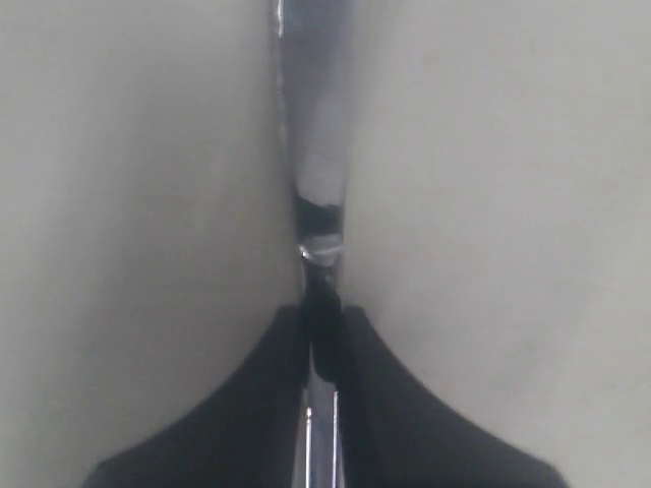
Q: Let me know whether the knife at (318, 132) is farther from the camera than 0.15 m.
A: nope
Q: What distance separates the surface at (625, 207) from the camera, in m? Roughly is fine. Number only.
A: 0.13
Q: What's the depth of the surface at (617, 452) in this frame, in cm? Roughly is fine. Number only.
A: 15
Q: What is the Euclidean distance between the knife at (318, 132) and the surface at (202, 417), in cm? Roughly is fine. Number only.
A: 6
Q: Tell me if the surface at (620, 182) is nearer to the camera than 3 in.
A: nope
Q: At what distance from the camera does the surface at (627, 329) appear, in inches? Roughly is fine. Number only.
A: 5
